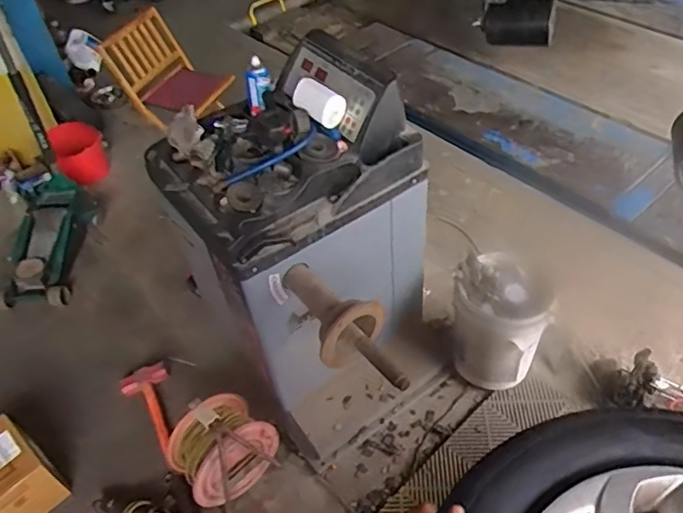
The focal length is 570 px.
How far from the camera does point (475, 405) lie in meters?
1.783

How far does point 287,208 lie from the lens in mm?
1336

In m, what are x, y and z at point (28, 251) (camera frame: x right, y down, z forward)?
(-1.187, -0.019, 2.239)

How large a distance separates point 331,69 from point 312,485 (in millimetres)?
1153

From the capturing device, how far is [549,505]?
720mm

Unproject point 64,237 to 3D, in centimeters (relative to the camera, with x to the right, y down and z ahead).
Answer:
(-107.1, -7.3, 227.3)

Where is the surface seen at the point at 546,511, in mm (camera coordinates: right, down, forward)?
(260, 324, 715)

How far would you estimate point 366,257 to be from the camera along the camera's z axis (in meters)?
1.513

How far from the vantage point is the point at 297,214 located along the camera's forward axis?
1.320 meters

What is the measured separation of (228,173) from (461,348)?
0.850 meters

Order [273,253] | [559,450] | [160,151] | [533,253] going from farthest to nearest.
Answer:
1. [533,253]
2. [160,151]
3. [273,253]
4. [559,450]

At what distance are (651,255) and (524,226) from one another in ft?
1.611

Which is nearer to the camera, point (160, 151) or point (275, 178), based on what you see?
point (275, 178)

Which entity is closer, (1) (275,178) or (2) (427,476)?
(1) (275,178)

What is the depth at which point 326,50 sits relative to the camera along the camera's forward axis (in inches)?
60.56

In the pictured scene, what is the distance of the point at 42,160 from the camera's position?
7.937 ft

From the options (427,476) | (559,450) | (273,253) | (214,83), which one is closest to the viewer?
(559,450)

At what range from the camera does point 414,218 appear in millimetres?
1547

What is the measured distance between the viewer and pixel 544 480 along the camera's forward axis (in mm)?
746

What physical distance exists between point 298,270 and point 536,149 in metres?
1.753

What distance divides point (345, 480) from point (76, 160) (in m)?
1.721

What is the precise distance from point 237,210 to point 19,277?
53.34 inches
